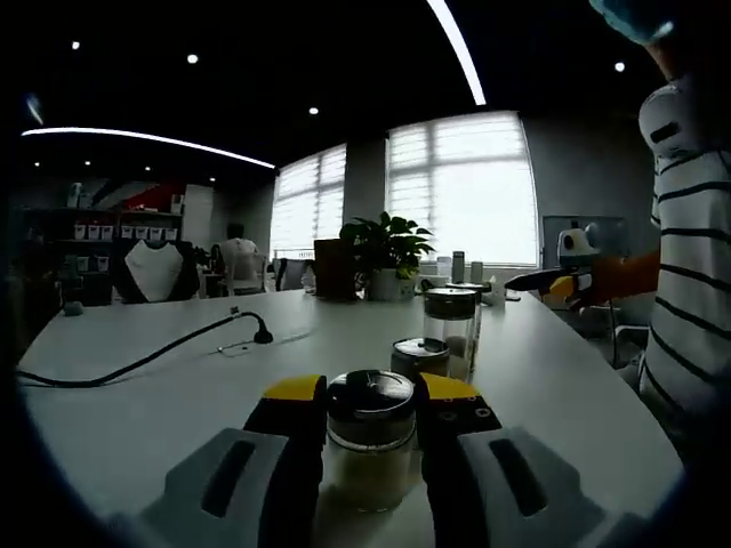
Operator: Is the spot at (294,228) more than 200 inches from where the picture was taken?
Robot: No
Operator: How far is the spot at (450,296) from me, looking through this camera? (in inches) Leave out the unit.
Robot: 9
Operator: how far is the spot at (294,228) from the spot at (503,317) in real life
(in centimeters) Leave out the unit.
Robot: 368
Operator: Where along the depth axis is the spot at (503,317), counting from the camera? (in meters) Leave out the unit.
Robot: 0.63
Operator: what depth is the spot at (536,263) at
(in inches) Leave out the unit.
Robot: 79
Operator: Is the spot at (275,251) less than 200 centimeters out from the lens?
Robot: No
